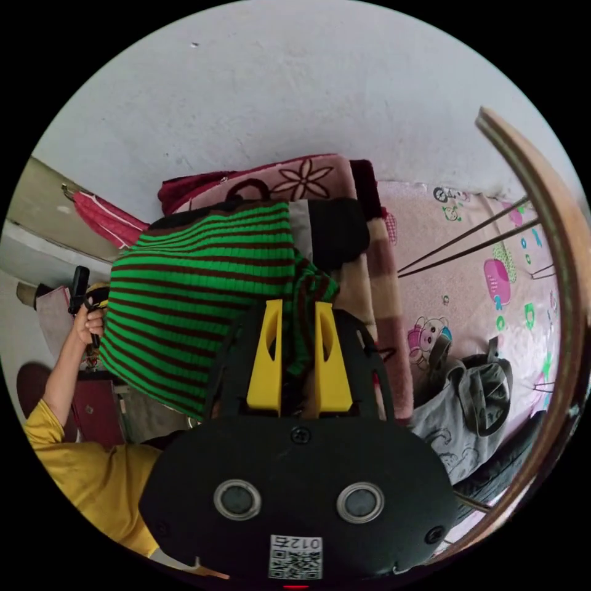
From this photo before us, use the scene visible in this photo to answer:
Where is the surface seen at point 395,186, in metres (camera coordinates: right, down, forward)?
(0.375, -0.420, 0.496)

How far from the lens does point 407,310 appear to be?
0.46 m

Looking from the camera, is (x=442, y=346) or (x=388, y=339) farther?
(x=442, y=346)

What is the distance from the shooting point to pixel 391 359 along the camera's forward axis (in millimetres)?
273

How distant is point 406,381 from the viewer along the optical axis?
0.26 metres

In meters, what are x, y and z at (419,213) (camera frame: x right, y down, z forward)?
(0.448, -0.308, 0.479)

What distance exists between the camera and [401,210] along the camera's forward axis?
0.49 m

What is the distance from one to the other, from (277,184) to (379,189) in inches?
15.52

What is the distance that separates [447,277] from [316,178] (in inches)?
20.48

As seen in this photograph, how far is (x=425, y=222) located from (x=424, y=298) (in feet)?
0.91

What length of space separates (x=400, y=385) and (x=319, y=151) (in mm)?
599

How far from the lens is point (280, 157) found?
393 millimetres

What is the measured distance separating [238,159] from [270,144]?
9.9cm

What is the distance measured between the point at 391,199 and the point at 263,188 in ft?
1.48

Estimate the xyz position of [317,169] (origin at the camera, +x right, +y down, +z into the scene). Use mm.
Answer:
(53, -297, 328)

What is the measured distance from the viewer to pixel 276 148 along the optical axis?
0.36m

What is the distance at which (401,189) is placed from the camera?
493 mm

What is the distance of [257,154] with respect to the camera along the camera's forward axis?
37.0 centimetres

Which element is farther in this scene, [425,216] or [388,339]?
[425,216]

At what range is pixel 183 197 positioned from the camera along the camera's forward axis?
40.0 centimetres
